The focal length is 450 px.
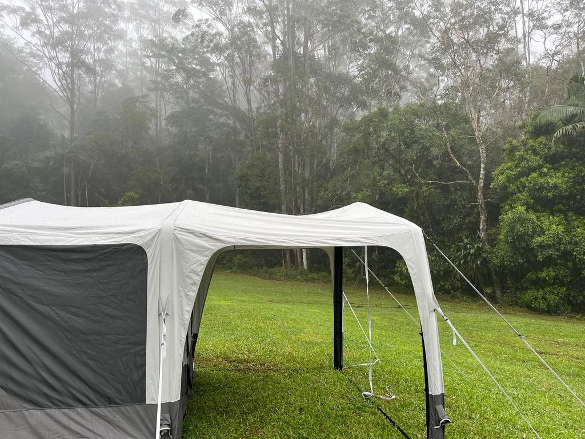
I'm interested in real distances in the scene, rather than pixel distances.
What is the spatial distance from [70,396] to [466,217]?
1629 centimetres

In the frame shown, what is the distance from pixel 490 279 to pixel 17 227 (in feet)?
50.2

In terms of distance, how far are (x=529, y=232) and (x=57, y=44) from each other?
107 ft

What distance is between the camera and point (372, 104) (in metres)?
23.1

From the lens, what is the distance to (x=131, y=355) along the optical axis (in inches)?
141

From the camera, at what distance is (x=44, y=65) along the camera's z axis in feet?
110

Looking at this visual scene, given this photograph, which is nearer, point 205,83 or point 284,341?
point 284,341

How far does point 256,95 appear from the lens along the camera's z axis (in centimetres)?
2948

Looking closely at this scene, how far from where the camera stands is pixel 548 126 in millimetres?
14578

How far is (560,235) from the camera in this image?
13094 millimetres

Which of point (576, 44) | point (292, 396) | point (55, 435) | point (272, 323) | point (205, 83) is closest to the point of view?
point (55, 435)

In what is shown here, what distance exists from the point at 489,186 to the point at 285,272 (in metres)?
9.22

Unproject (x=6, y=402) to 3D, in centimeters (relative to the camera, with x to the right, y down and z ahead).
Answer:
(-221, 141, 347)

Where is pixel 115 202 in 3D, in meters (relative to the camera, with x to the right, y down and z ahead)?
(-10.78, -1.03, 27.45)

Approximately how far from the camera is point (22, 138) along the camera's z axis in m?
27.8

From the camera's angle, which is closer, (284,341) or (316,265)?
(284,341)

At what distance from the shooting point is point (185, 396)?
4.61 metres

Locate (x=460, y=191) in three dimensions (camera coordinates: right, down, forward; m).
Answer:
(6.71, -1.11, 18.03)

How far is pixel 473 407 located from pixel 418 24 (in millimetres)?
25004

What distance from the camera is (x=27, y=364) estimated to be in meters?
3.53

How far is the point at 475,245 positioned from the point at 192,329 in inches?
489

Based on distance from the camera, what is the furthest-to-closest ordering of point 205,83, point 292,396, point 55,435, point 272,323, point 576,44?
point 205,83 → point 576,44 → point 272,323 → point 292,396 → point 55,435

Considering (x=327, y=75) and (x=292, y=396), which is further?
(x=327, y=75)
